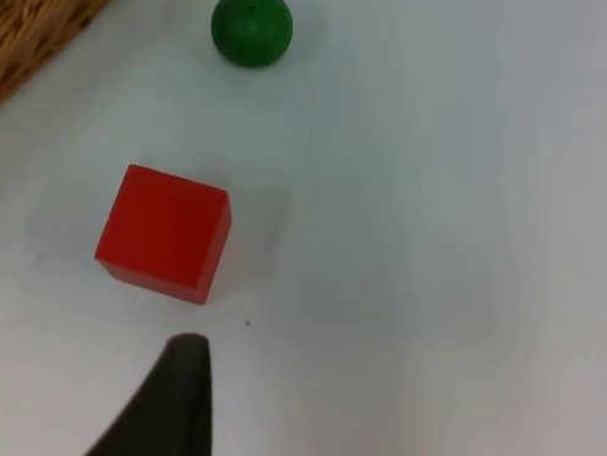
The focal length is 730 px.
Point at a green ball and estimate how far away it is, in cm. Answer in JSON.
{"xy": [253, 26], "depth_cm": 38.5}
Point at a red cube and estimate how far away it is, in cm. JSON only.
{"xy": [162, 231], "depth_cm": 33.5}
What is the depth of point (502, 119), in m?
0.403
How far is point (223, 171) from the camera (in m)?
0.396
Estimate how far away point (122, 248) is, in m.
0.333
